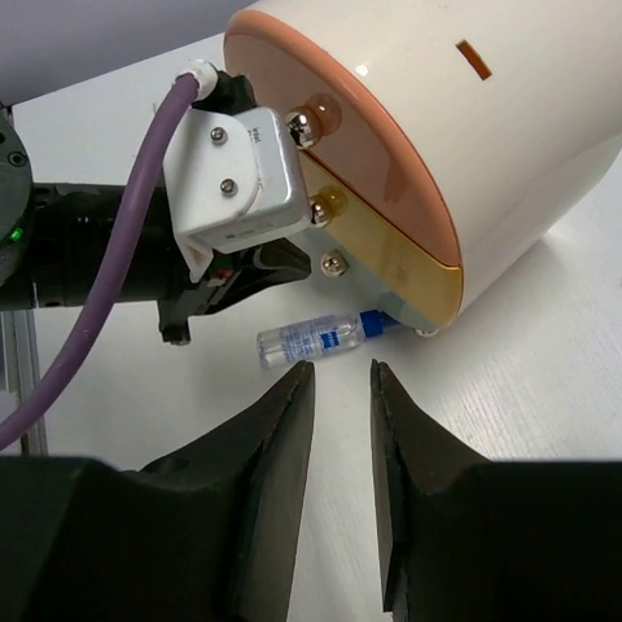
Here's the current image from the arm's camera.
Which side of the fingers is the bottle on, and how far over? Maybe 3.3 cm to the left.
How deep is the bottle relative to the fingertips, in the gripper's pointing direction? About 17.9 cm.
